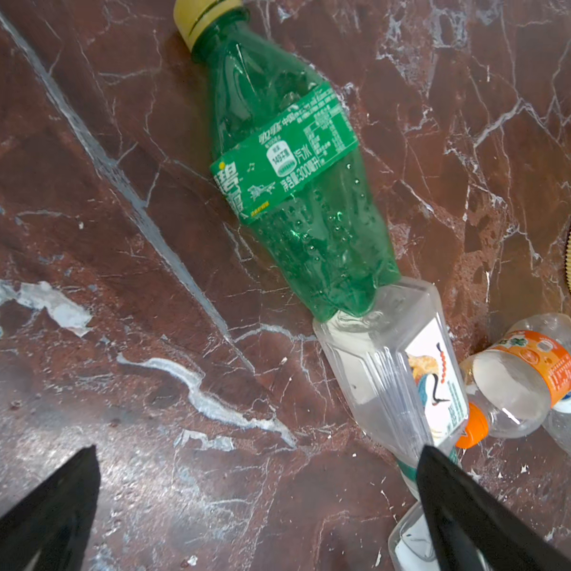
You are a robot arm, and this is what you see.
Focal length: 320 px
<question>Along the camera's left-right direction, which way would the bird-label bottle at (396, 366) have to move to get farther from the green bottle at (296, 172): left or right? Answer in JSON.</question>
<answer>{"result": "right"}</answer>
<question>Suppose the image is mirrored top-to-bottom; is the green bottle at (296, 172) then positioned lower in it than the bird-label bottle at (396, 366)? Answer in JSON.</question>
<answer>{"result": "yes"}</answer>
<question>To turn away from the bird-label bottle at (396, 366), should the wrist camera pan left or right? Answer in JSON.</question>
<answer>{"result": "left"}</answer>
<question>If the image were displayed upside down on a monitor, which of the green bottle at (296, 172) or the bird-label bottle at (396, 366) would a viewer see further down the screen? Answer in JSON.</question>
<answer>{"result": "the green bottle"}</answer>
